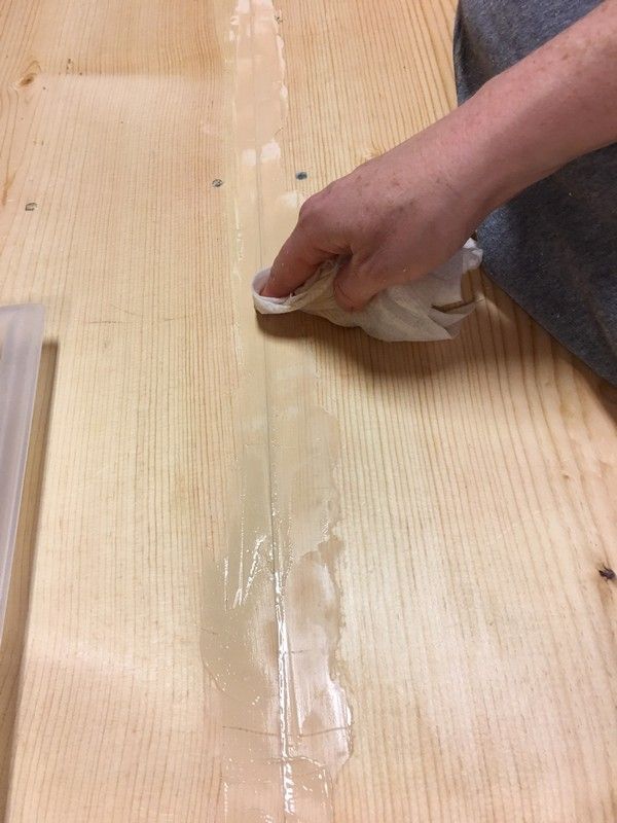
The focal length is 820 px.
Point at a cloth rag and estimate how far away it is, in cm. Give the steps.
Location: (387, 306)
Edges: (255, 303), (471, 303)
Size in the image = 471 − 255 = 216 px
Real size ≈ 17.0 cm
Distance = focal length × real size / size in the image = 820 × 17.0 / 216 = 64.5 cm
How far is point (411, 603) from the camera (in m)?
0.595
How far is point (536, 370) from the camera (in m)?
0.669
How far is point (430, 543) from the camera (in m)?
0.611
